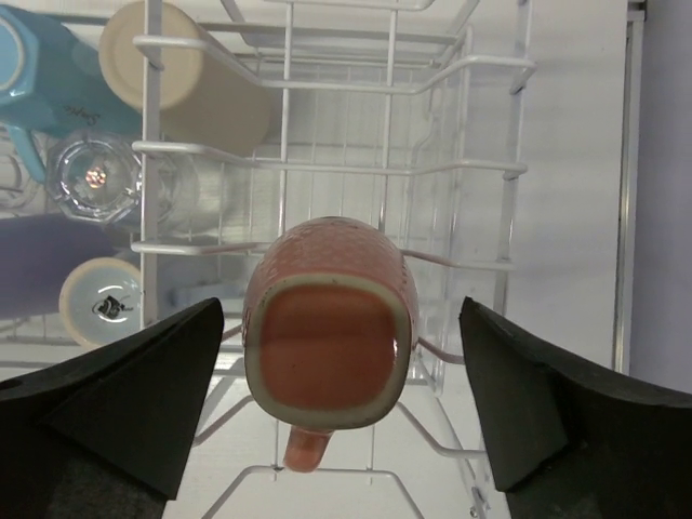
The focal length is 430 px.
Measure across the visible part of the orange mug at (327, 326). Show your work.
Actual size ≈ 6.4 cm
Edges: (284, 235), (374, 423)
Size in pixels = √((374 − 284)² + (423 − 235)²) = 208 px
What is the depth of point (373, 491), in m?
0.45
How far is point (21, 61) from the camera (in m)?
0.25
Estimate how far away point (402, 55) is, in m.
0.40
